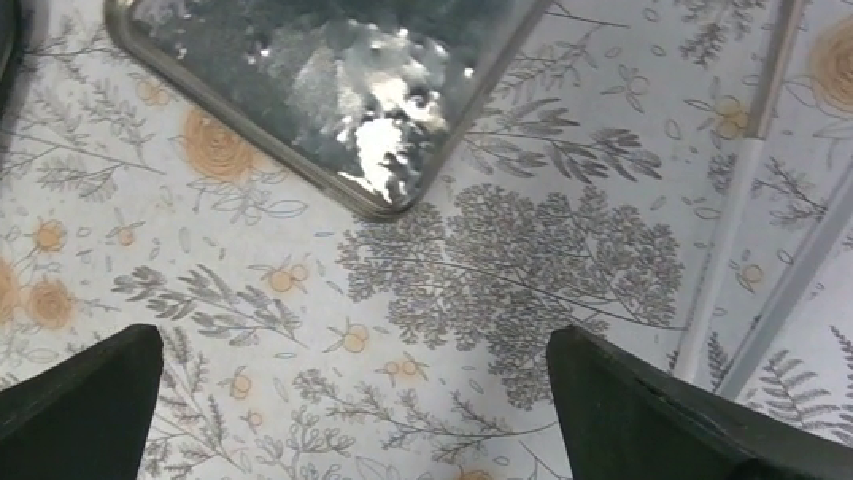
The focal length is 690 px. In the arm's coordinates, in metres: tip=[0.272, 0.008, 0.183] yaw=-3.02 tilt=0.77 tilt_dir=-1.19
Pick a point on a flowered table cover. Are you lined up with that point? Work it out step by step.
Flowered table cover: at (358, 472)
Spot straight below the gripper: (452, 240)
Error right in the picture ≈ -0.047 m
Error up in the picture ≈ -0.121 m
Picture right, in the arm's axes = (cos(yaw), sin(yaw)) = (cos(-3.02), sin(-3.02)) = (-0.993, -0.121)
Picture up, in the arm's axes = (-sin(yaw), cos(yaw)) = (0.121, -0.993)
Move = error right · picture right + error up · picture up = -0.047 · (-0.993, -0.121) + (-0.121) · (0.121, -0.993) = (0.032, 0.126) m
New position = tip + move = (0.272, 0.008) + (0.032, 0.126) = (0.304, 0.134) m
Distance to move = √(0.032² + 0.126²) = 0.130 m
Lined up (within 0.02 m)? 0.130 ≥ 0.02, so no
